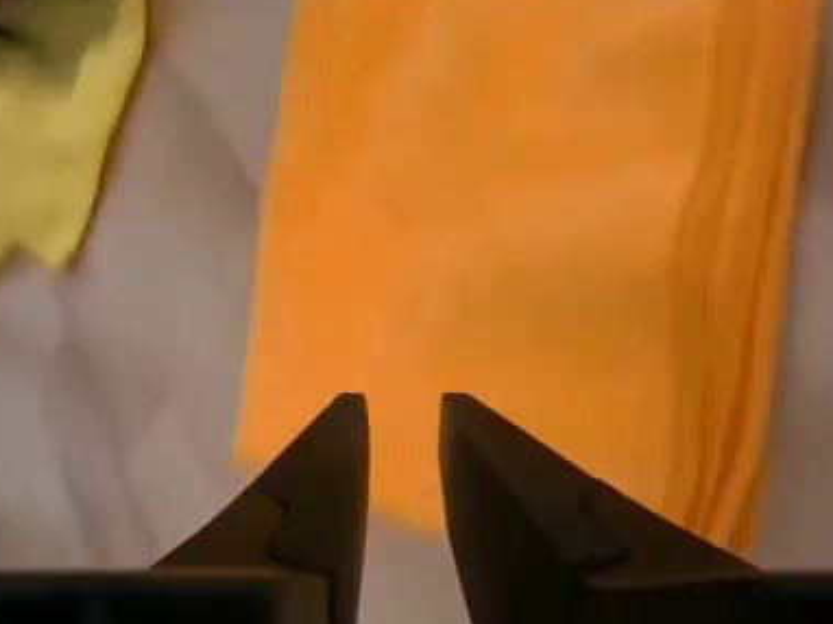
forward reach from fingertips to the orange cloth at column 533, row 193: 92 millimetres
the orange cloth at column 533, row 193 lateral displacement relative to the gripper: right by 38 millimetres
